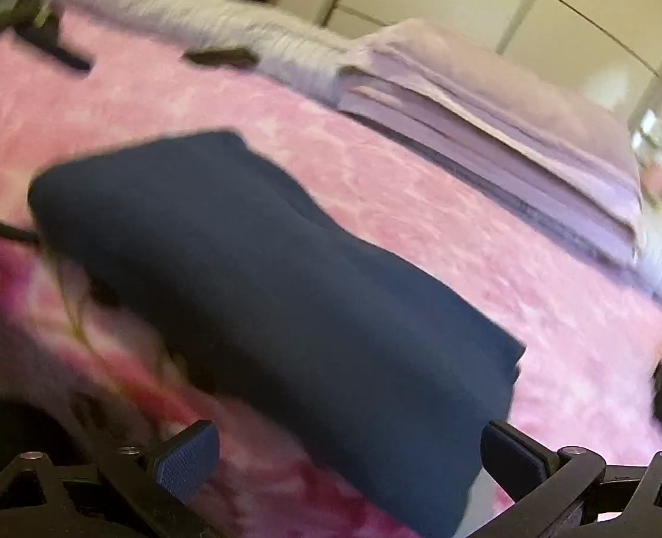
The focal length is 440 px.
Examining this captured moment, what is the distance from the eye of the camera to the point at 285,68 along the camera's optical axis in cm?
92.4

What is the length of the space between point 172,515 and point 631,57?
8.003 ft

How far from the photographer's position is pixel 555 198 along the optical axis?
0.806 metres

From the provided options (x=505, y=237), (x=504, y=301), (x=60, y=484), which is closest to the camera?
(x=60, y=484)

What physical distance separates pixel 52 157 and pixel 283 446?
15.46 inches

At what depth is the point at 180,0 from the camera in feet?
2.979

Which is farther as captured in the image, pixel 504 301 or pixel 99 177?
pixel 504 301

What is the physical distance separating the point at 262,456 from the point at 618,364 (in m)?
0.573

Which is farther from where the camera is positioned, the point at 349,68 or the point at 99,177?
the point at 349,68

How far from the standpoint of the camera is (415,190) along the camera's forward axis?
735 mm

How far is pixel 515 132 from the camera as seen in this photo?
80.0 cm

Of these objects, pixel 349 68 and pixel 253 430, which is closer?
pixel 253 430

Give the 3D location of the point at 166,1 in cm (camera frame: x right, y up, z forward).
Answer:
(-39.9, 65.8, 88.6)

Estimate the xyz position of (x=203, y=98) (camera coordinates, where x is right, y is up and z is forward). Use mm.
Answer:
(-220, 299, 712)

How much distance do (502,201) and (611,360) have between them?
0.412 m

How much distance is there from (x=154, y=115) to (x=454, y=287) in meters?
0.479

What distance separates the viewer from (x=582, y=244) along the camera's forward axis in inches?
32.42

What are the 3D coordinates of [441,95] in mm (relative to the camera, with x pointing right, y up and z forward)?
(216, 353, 830)

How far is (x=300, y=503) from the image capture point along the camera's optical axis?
0.228 m

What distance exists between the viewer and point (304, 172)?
0.614 meters

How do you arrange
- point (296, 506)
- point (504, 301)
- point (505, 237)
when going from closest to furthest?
point (296, 506) → point (504, 301) → point (505, 237)

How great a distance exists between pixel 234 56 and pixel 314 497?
92.2 centimetres

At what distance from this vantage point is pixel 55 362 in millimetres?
258
